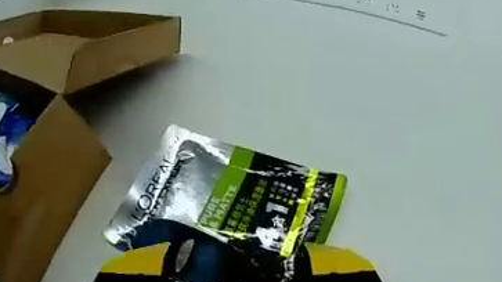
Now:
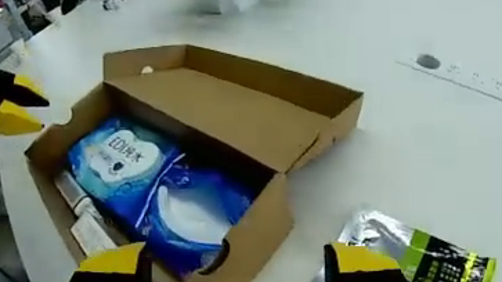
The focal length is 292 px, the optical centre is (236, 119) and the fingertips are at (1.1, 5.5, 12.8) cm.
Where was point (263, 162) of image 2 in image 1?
[50, 88]
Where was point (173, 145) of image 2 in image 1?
[15, 100]
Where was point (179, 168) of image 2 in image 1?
[14, 116]
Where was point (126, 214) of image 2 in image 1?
out of view
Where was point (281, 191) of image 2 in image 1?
[70, 114]
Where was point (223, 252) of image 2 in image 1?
[14, 172]
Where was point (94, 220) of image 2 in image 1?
out of view
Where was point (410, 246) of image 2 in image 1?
[229, 165]
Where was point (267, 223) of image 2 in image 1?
[65, 147]
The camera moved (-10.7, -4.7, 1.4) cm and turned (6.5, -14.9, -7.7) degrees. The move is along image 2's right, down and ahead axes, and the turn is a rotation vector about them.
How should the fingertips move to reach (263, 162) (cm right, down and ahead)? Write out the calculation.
Same point in image 1: (50, 88)
Lens distortion: too large to triangulate
Depth by eye ~ 21.2 cm
Right of the camera = (x - centre x) * depth / focal length = (263 - 236) * 21.2 / 292 = 2.0 cm
Down from the camera = (y - centre y) * depth / focal length = (162 - 119) * 21.2 / 292 = 3.1 cm
From the fingertips = (right, down, depth) - fingertips = (2.0, 3.1, 21.2) - (1.1, 5.5, 12.8) = (0.9, -2.4, 8.4) cm
If I closed now, would that point be between the fingertips? no
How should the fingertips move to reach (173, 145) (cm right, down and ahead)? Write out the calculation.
Same point in image 1: (15, 100)
Lens distortion: too large to triangulate
Depth by eye ~ 30.4 cm
Right of the camera ~ -6.7 cm
Down from the camera ~ 2.8 cm
From the fingertips = (right, down, depth) - fingertips = (-6.7, 2.8, 30.4) - (1.1, 5.5, 12.8) = (-7.8, -2.7, 17.6) cm
If I closed now, would that point be between the fingertips? no
